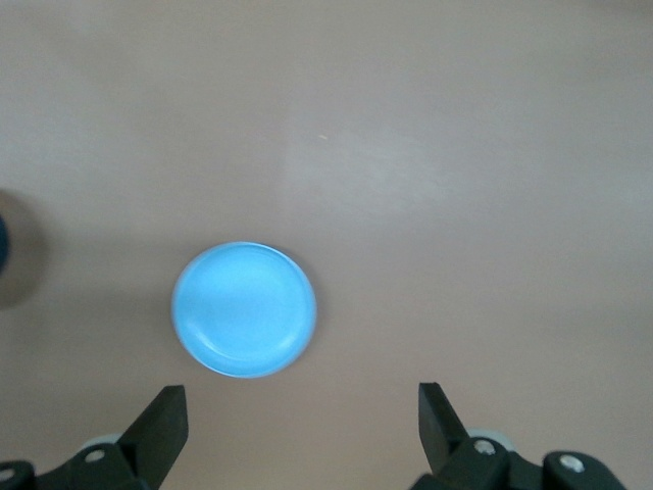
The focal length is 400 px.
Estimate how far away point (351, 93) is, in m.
0.560
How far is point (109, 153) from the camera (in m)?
0.547
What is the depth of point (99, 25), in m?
0.528
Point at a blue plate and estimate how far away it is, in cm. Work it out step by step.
Location: (243, 300)
Edge pixels: (171, 309), (315, 309)
Span in pixels = 315 - 171 = 144 px
Real span ≈ 20.2 cm
Depth = focal length × real span / span in pixels = 400 × 20.2 / 144 = 56.1 cm
